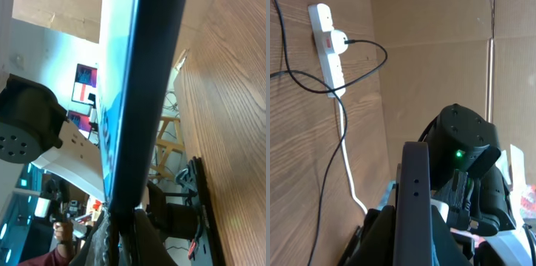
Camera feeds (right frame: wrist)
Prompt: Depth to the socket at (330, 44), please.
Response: 0.520 meters.

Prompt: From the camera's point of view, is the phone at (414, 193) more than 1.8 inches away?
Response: Yes.

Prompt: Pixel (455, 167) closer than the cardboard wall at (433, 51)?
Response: Yes.

